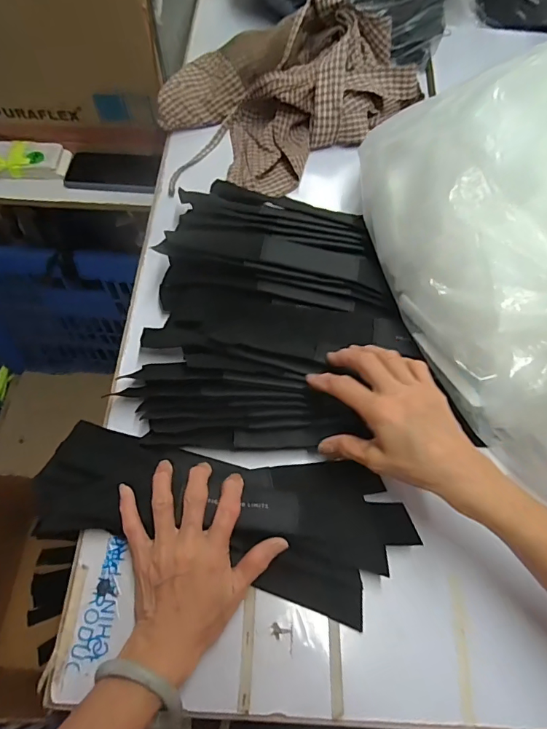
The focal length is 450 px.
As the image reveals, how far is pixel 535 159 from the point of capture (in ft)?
1.227

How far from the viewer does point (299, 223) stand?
51.4 centimetres

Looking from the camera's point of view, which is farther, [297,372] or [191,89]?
[191,89]

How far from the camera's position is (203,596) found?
337 millimetres

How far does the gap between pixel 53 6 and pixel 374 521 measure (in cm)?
71.3

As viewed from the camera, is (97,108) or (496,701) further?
(97,108)

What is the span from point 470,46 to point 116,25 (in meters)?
0.598

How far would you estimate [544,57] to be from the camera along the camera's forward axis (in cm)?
37.1

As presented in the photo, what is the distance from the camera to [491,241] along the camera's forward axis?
0.382 metres

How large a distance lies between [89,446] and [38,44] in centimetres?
56.1

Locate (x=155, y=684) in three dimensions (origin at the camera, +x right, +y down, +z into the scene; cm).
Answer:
(-8.3, 22.6, 30.2)

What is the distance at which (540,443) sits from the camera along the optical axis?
0.415 metres

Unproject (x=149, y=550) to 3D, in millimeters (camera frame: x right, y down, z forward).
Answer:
(-103, 155, 360)

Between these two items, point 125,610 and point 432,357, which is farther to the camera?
point 432,357

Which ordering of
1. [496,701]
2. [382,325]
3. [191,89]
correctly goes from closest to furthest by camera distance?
1. [496,701]
2. [382,325]
3. [191,89]

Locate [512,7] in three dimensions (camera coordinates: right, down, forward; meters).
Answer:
(0.384, -0.572, 0.760)

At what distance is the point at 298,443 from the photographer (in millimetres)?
429

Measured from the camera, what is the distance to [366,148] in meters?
0.518

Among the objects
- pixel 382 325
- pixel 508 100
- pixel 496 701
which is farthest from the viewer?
pixel 382 325

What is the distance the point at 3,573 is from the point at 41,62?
97.8cm

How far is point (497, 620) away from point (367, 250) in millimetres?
375

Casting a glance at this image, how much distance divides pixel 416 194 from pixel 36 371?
3.879 feet

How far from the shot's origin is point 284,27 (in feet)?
2.089
